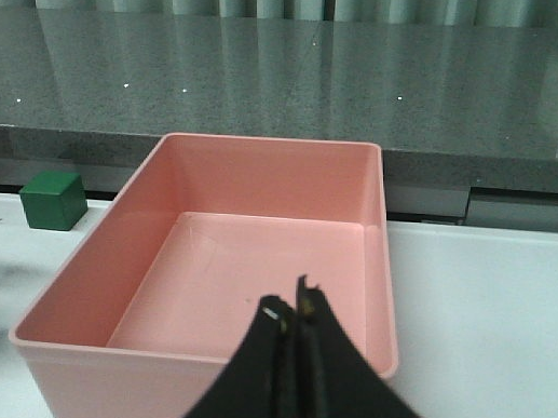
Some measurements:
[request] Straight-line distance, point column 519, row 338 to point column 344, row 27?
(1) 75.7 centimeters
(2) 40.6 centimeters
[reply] 1
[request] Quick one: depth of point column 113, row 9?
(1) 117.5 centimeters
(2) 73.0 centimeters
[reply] 1
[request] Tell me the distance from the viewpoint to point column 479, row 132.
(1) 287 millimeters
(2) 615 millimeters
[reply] 2
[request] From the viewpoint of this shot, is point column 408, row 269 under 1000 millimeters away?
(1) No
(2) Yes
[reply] 2
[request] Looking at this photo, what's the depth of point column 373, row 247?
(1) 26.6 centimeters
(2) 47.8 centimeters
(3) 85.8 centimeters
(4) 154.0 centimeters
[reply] 2
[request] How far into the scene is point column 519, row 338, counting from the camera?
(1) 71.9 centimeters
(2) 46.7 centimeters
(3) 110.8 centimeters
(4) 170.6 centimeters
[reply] 2
